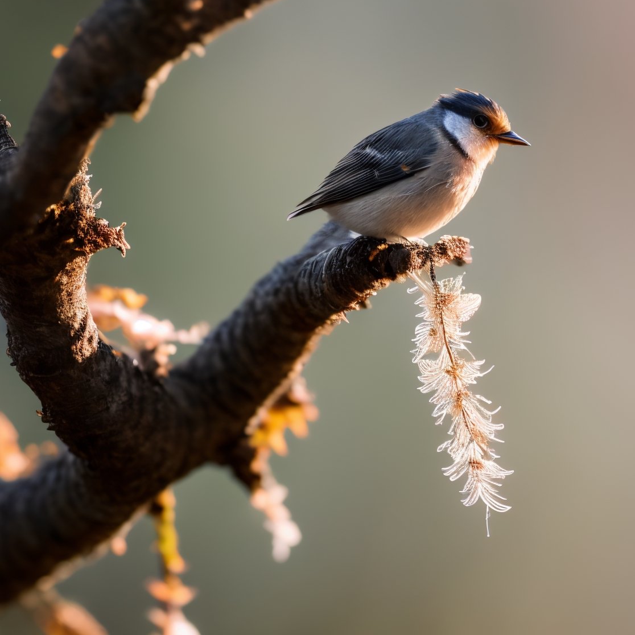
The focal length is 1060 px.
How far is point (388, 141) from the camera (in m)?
0.445
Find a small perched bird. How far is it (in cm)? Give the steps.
Pixel: (415, 169)
Edge pixels: (288, 218), (507, 117)
Span in the image = √((507 - 288)² + (218 - 117)²) = 241 px
Actual span ≈ 9.8 cm
Distance from the camera = focal length · actual span / span in the image = 1060 · 9.8 / 241 = 43.1 cm
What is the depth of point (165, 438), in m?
0.393
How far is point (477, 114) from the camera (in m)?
0.462
